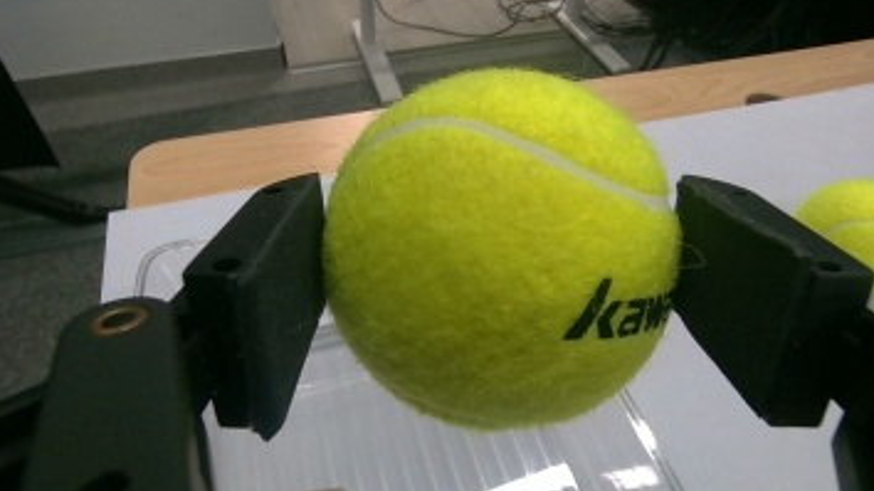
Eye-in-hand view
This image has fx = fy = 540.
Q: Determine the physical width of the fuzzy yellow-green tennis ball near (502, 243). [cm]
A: Somewhere near 5.4 cm.
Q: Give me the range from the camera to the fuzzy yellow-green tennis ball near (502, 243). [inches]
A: Somewhere near 2.6 in.
